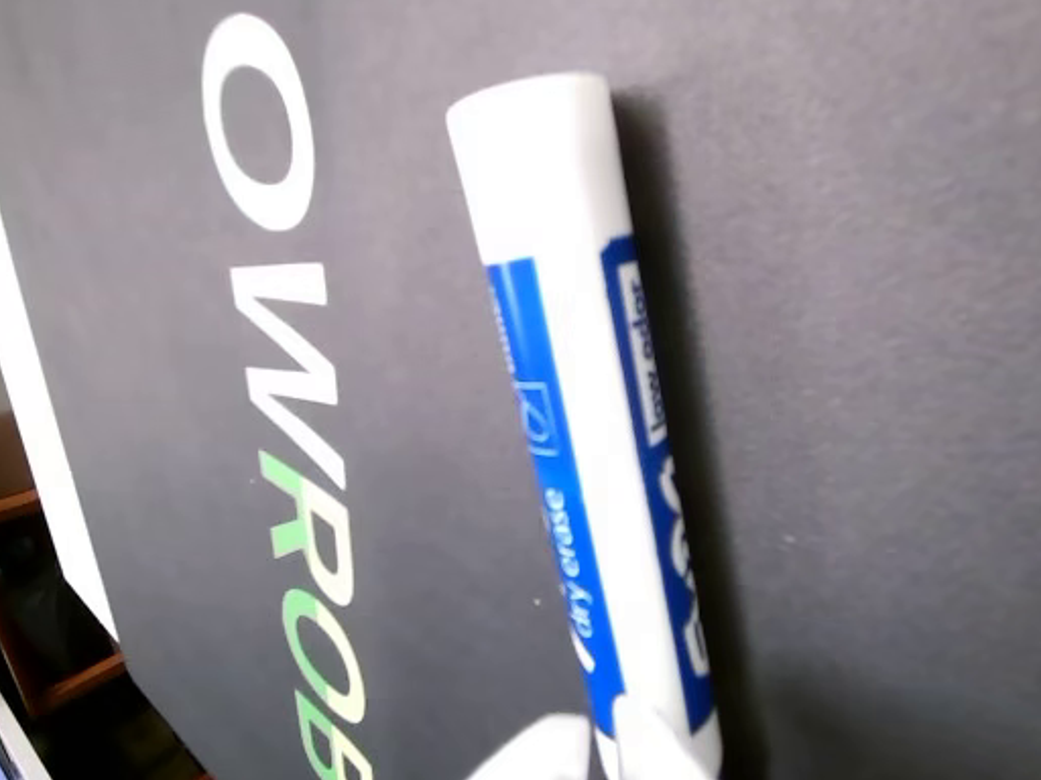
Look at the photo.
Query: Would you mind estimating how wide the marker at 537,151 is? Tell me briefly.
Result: Roughly 0.017 metres.
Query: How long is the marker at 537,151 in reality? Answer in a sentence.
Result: It's about 0.074 metres long.
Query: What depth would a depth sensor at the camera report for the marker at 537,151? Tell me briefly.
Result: Approximately 0.076 metres.
